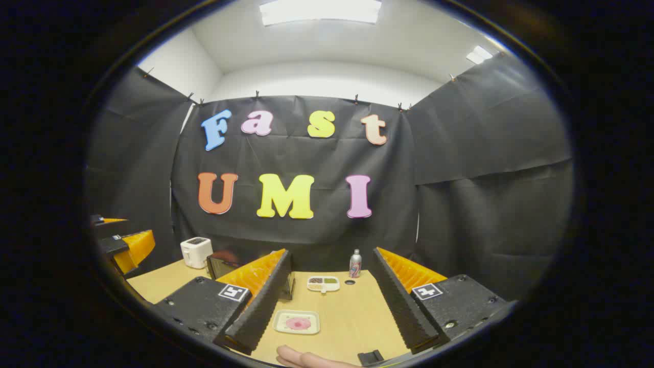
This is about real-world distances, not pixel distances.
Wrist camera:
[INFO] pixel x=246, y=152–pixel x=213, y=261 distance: 83.1cm
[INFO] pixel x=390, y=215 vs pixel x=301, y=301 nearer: Pixel x=301, y=301
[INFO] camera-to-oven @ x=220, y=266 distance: 52.7cm
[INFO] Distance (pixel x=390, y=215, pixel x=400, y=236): 20.1cm
